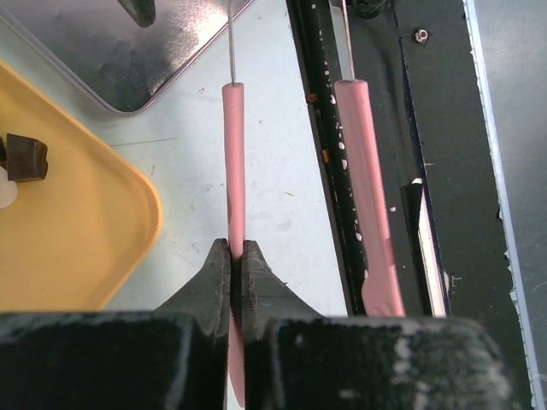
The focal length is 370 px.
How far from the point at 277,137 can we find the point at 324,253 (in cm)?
9.0

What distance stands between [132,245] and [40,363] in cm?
21.7

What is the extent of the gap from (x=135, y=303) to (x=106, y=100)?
5.32 inches

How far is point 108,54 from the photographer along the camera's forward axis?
0.754 feet

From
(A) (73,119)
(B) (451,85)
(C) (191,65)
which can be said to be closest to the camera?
(A) (73,119)

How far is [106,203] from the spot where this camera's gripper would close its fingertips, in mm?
126

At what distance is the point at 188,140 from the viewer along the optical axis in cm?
24.5

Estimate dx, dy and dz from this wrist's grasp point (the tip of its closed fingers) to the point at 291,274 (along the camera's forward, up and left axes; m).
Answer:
(0.116, -0.032, -0.028)

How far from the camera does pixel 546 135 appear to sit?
1.017ft

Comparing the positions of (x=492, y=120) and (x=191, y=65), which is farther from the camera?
(x=492, y=120)

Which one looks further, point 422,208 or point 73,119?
point 422,208

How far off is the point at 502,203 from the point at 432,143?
0.077m

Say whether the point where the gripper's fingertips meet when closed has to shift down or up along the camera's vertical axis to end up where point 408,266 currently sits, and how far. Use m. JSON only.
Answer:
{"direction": "down", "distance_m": 0.029}

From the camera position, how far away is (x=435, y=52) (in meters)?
0.284

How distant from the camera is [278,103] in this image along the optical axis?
0.261 metres

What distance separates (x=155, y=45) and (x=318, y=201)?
0.154m

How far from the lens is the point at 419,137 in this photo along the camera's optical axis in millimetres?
283

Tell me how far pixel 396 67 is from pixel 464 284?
6.79 inches

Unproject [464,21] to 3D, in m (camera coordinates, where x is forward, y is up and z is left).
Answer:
(0.290, 0.139, -0.144)

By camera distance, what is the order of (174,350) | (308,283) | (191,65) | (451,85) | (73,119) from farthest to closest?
(451,85), (308,283), (191,65), (73,119), (174,350)

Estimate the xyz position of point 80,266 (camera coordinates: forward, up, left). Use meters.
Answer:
(0.227, -0.039, 0.125)

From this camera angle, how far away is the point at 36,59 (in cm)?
22.0

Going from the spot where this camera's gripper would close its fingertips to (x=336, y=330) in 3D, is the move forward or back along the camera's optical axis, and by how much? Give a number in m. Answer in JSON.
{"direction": "back", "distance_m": 0.114}

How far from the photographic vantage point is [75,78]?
0.224m

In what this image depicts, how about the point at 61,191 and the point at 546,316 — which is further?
the point at 546,316

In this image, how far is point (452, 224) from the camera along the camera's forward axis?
0.288 m

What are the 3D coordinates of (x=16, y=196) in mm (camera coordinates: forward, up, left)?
(216, 6, 161)
